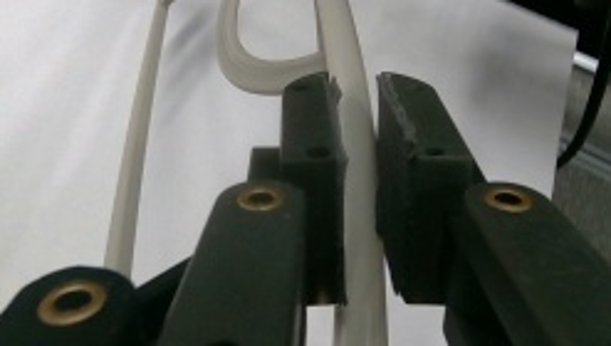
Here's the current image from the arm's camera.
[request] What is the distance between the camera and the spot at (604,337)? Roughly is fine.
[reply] I'd estimate 5 centimeters.
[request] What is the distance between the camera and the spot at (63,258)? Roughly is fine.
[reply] I'd estimate 25 centimeters.
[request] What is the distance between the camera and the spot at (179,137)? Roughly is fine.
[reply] I'd estimate 30 centimeters.
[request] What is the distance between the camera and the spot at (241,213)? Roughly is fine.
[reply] I'd estimate 8 centimeters.
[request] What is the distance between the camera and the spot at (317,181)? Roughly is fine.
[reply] I'd estimate 9 centimeters.
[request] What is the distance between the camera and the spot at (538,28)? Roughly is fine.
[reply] I'd estimate 44 centimeters.
